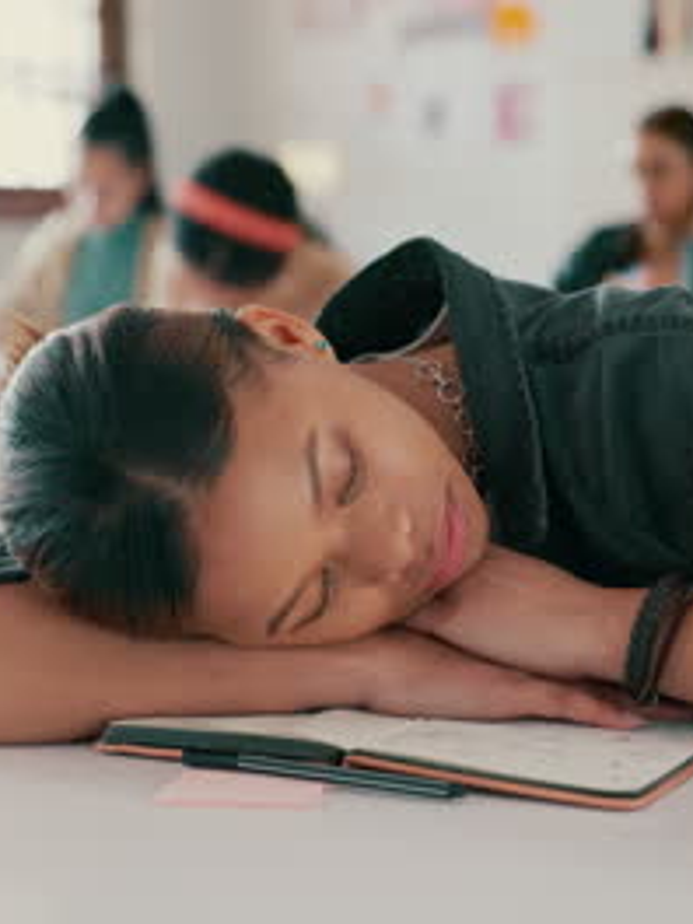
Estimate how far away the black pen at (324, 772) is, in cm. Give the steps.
Edges: (183, 756), (466, 792)
Physical size across the line of sight ~ 15.4 cm
Apparent size = sqrt((466 - 183)**2 + (792 - 756)**2) = 285 px
Focal length ~ 2000 px
Distance = focal length * physical size / apparent size = 2000 * 15.4 / 285 = 108.1 cm
